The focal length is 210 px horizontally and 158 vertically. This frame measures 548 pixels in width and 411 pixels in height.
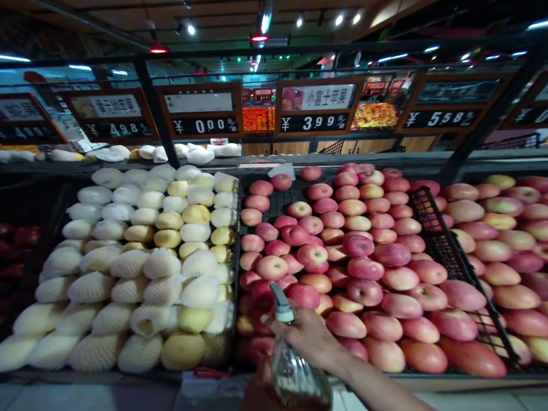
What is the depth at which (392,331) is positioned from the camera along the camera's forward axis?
1.503ft

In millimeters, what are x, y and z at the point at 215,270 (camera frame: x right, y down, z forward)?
(-154, 225, 508)

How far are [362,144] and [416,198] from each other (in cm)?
312.1

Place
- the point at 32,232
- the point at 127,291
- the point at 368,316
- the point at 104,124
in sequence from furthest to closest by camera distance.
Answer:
the point at 104,124 → the point at 32,232 → the point at 368,316 → the point at 127,291

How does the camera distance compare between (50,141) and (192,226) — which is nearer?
(192,226)

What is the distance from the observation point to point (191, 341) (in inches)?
15.76

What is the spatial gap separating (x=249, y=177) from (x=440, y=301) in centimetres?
69.8

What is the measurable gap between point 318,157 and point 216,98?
621 mm

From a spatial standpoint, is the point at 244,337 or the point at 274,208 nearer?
the point at 244,337

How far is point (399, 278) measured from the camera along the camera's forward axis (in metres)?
0.520

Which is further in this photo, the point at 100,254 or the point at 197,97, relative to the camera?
the point at 197,97

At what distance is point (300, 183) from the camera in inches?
31.88

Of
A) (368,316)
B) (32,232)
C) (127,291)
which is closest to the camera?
(127,291)

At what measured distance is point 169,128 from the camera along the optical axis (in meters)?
0.749

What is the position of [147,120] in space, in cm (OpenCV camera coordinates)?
(-47.8, -42.2, 73.0)

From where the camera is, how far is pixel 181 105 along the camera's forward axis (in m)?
0.692

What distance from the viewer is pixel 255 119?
3043 mm

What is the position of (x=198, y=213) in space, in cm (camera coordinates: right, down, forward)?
(-23.4, 3.2, 59.9)

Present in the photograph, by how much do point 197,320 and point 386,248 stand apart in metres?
0.509

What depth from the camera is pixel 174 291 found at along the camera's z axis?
1.504ft

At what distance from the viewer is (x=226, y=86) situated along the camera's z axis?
0.687 meters

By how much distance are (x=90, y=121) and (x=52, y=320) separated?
0.858m

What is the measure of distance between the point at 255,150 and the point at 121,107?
257.1 cm
